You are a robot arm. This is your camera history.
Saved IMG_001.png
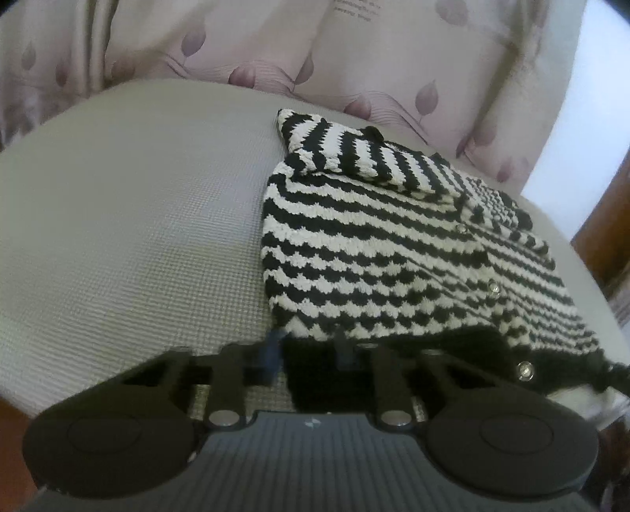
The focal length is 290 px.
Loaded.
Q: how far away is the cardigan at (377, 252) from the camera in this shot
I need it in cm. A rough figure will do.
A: roughly 23 centimeters
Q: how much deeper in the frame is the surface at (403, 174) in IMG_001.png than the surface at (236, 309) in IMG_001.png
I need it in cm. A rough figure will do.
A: roughly 16 centimeters
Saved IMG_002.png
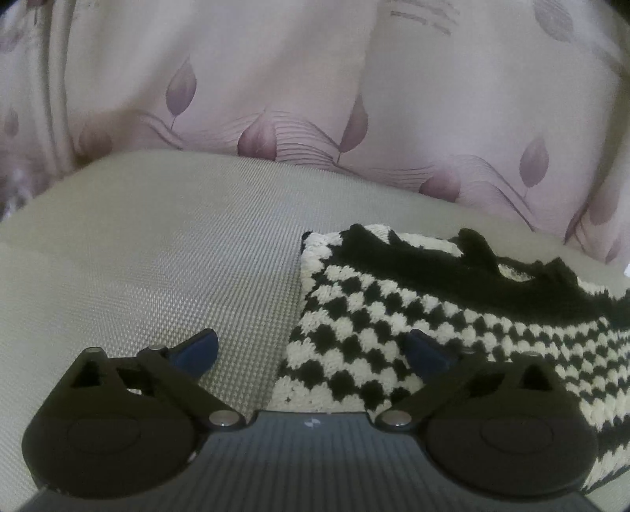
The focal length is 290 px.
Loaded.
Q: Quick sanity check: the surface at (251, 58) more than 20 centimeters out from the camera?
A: yep
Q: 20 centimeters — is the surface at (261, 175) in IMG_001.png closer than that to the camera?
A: nope
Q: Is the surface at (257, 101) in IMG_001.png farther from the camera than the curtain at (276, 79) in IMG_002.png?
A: yep
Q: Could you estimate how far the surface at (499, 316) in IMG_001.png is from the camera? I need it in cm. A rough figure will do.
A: roughly 22 centimeters
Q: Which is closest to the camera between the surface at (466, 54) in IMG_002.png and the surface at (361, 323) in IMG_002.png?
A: the surface at (361, 323) in IMG_002.png
